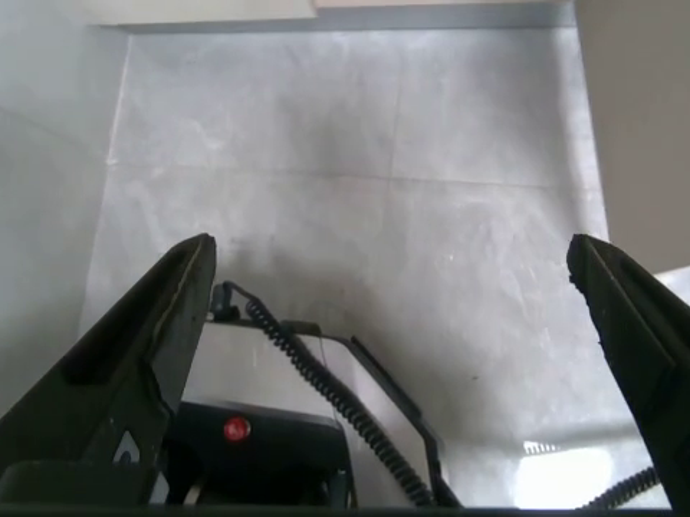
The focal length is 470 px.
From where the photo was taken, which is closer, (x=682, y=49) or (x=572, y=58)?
(x=682, y=49)

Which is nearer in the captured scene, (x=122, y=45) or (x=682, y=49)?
(x=682, y=49)

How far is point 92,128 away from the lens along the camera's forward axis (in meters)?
0.876

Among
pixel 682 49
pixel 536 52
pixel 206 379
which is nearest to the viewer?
pixel 682 49

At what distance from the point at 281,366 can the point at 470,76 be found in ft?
1.871

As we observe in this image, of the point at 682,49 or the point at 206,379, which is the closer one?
the point at 682,49

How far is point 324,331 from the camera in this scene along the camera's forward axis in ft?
2.551

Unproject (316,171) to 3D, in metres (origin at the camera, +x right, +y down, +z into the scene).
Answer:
(-0.046, -0.151, 0.820)

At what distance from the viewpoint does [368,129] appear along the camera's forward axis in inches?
31.84

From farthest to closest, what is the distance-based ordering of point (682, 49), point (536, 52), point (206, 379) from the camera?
point (536, 52)
point (206, 379)
point (682, 49)

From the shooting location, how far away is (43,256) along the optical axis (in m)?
0.808

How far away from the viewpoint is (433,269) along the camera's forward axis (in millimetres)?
748

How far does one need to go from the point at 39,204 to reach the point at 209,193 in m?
0.268

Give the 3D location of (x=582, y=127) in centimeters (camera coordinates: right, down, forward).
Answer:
(37.6, -20.8, 72.7)

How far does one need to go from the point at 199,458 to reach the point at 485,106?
2.181 feet

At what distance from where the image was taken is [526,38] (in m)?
0.770

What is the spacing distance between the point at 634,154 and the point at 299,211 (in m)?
0.510

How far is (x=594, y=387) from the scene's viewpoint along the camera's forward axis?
67.7 centimetres

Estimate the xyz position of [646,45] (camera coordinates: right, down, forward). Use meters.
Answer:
(0.284, -0.202, 0.431)

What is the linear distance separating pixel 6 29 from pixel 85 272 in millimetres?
407

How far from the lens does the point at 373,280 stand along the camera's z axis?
0.769 metres

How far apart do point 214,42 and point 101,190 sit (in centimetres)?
35.3

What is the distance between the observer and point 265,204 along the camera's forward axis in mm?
833
